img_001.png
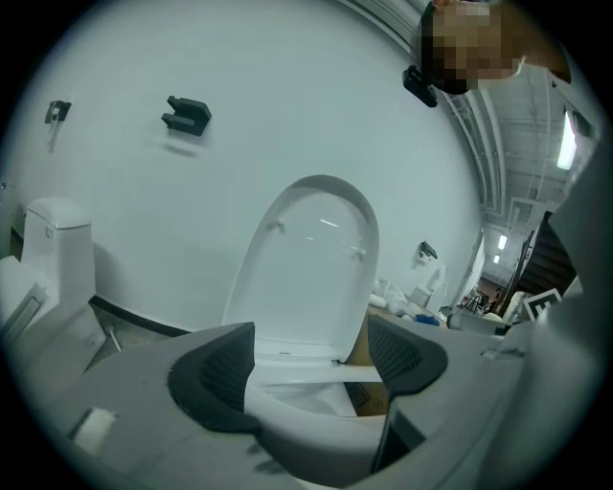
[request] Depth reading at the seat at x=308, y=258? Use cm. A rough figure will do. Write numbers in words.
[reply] Thirty-eight centimetres.
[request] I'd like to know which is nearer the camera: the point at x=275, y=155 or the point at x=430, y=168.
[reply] The point at x=275, y=155.
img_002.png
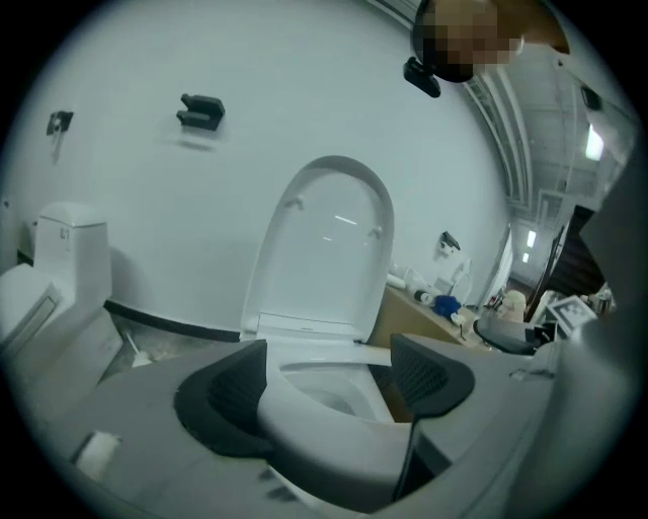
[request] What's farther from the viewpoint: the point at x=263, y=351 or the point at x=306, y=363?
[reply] The point at x=306, y=363.
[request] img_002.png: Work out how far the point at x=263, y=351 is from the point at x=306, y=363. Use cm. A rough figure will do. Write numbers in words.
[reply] Thirty-three centimetres.
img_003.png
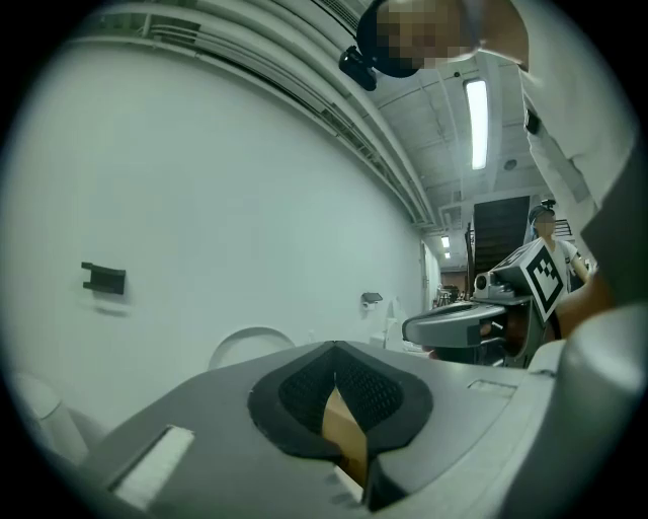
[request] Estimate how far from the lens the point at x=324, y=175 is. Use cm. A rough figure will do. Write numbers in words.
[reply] One hundred seventeen centimetres.
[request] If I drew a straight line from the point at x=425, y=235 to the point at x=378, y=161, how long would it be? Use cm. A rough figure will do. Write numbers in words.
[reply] Two hundred ninety-one centimetres.
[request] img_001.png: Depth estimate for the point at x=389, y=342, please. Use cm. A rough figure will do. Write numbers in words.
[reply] Six centimetres.
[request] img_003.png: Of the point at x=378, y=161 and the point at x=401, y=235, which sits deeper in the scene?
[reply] The point at x=401, y=235.
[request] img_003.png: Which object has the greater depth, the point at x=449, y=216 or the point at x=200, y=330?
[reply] The point at x=449, y=216.
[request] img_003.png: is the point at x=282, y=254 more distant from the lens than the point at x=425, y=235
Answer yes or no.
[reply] No.
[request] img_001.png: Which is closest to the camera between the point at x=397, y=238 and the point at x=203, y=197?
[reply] The point at x=203, y=197.
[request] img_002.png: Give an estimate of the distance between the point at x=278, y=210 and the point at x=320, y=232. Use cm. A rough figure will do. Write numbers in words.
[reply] Twelve centimetres.
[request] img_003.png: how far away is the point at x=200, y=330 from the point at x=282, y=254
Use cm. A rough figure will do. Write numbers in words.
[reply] Fifty-six centimetres.
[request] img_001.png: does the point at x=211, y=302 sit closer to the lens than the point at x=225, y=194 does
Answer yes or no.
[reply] No.
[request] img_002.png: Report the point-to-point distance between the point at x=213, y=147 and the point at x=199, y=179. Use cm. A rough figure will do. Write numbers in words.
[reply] Fourteen centimetres.
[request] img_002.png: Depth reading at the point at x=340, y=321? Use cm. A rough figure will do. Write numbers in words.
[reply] Forty-seven centimetres.
